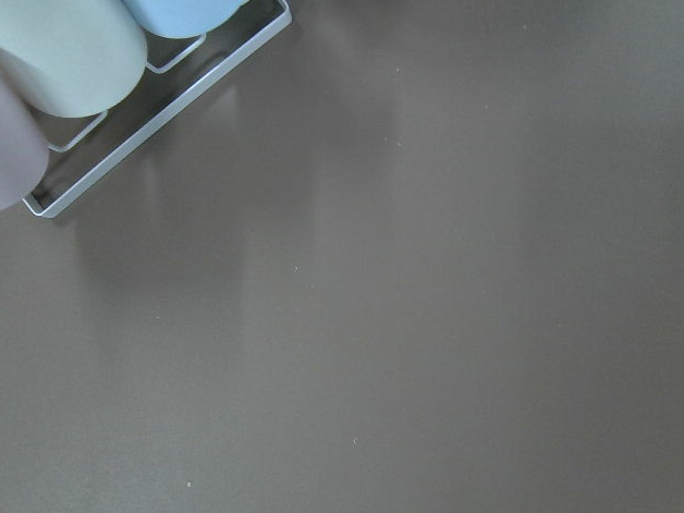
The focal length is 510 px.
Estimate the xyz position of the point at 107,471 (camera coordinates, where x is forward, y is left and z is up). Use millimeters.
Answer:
(351, 164, -150)

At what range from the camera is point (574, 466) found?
336mm

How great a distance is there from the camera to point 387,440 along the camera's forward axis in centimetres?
34.3

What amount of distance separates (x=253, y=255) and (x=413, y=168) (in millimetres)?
126

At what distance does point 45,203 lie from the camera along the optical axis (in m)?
0.362

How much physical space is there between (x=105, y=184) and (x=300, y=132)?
0.472 ft

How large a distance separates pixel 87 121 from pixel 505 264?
30.9cm

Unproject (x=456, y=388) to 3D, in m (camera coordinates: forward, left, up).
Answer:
(0.342, -0.078, -0.089)

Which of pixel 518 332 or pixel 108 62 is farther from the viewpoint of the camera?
pixel 518 332

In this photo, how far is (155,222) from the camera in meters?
0.358

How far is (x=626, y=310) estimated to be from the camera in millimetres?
339

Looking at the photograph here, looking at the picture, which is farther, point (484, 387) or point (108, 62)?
point (484, 387)

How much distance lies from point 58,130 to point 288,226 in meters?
0.177

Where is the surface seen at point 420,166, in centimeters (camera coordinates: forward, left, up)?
(35.0, -5.5, 6.2)

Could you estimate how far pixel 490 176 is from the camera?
1.140 feet

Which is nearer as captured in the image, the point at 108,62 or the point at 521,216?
the point at 108,62

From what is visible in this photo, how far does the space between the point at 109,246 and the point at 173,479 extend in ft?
0.554

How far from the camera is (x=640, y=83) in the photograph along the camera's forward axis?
0.345 m

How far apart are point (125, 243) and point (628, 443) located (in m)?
0.370

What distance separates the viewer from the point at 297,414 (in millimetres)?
347

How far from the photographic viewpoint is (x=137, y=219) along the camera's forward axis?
1.177ft
